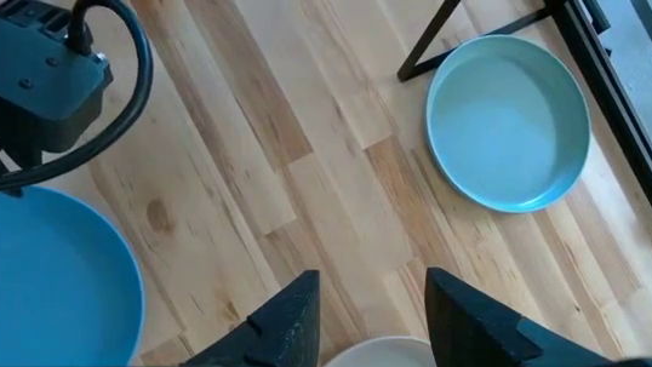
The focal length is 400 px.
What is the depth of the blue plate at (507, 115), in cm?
42.3
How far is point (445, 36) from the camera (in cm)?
41.8
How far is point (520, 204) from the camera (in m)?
0.410
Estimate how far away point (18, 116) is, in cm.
19.8
